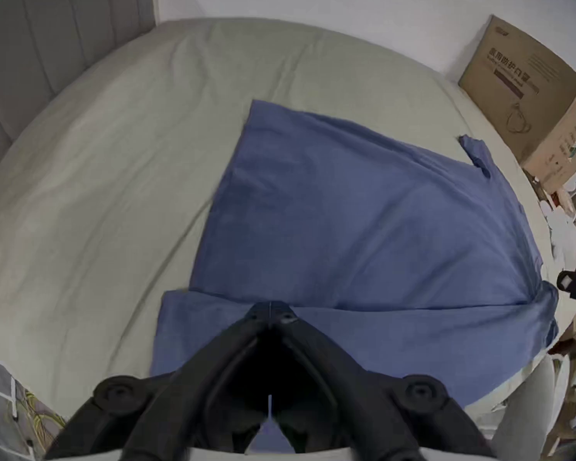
Find the depth of point <395, 271>. I need it in cm.
Answer:
20.4 centimeters
Find the depth of point <408, 136>. I need it in cm.
Answer:
31.9 centimeters
Find the depth of point <284, 314>. I need it in cm.
Answer:
9.4 centimeters
Find the depth of point <329, 177>. I need it in cm.
Answer:
23.9 centimeters
Find the depth of point <144, 87>. I need it in cm.
Answer:
27.1 centimeters
